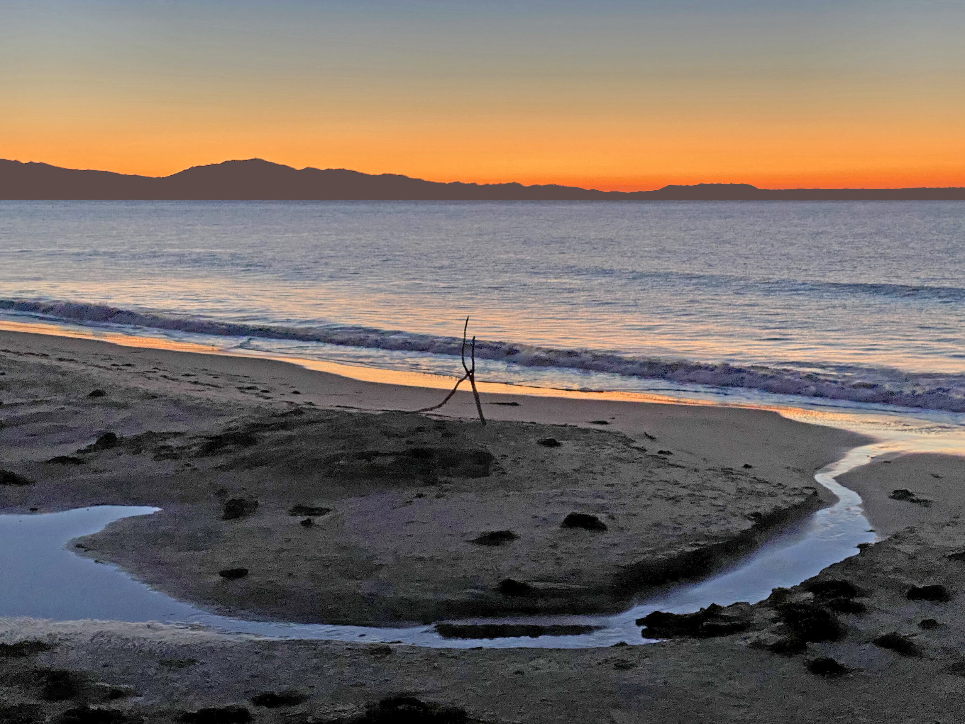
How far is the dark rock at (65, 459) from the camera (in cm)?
767.6
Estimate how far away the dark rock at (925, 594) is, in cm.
506.2
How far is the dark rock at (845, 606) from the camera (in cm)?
485.2
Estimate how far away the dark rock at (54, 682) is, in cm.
394.9
